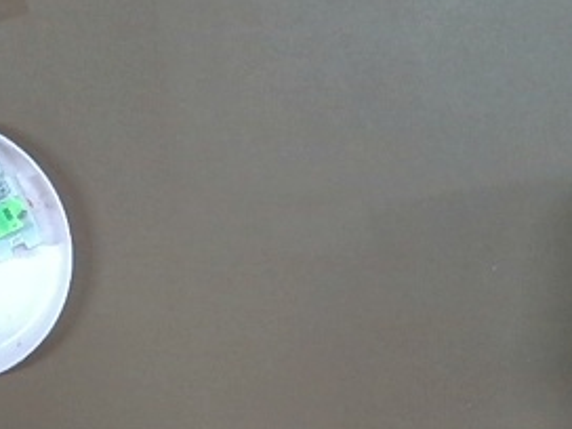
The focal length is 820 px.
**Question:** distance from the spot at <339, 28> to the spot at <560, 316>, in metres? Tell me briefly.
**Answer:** Measured point to point, the spot at <339, 28> and the spot at <560, 316> are 0.254 m apart.

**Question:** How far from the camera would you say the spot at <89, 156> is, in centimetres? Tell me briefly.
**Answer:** The distance between the lens and the spot at <89, 156> is 55.4 cm.

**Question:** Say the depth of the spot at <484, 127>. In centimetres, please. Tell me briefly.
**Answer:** Seen from the camera, the spot at <484, 127> lies at a depth of 59.0 cm.

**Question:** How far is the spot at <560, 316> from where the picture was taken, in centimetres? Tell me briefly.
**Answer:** The depth of the spot at <560, 316> is 60.9 cm.

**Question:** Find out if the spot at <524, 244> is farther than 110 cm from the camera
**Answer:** No

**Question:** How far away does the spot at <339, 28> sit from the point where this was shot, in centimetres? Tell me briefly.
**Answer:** Along the camera's viewing axis, the spot at <339, 28> is 57.1 cm out.

